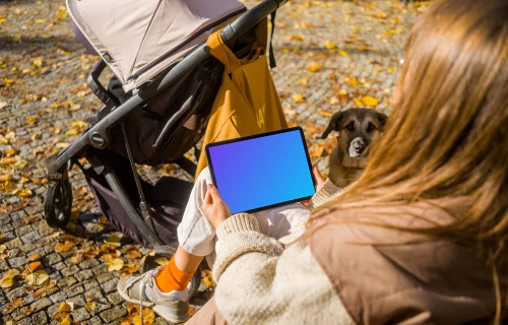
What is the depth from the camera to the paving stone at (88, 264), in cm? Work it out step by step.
Edge pixels: (78, 265), (99, 262)
True span parallel to the image plane ≈ 14.8 cm
Span in the image = √((99 - 78)² + (265 - 262)²) = 21 px
Focal length ≈ 480 px
Distance from the camera = focal length × true span / span in the image = 480 × 14.8 / 21 = 338.3 cm
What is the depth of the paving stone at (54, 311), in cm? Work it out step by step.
Edge pixels: (60, 302), (55, 319)
True span parallel to the image plane ≈ 10.9 cm
Span in the image = √((60 - 55)² + (319 - 302)²) = 18 px
Distance from the camera = focal length × true span / span in the image = 480 × 10.9 / 18 = 290.7 cm
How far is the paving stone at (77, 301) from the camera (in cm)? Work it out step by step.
Edge pixels: (66, 302), (83, 296)
True span parallel to the image plane ≈ 11.8 cm
Span in the image = √((83 - 66)² + (302 - 296)²) = 18 px
Distance from the camera = focal length × true span / span in the image = 480 × 11.8 / 18 = 314.7 cm
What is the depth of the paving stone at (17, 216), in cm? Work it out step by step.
Edge pixels: (10, 217), (26, 214)
True span parallel to the image plane ≈ 12.0 cm
Span in the image = √((26 - 10)² + (217 - 214)²) = 16 px
Distance from the camera = focal length × true span / span in the image = 480 × 12.0 / 16 = 360.0 cm
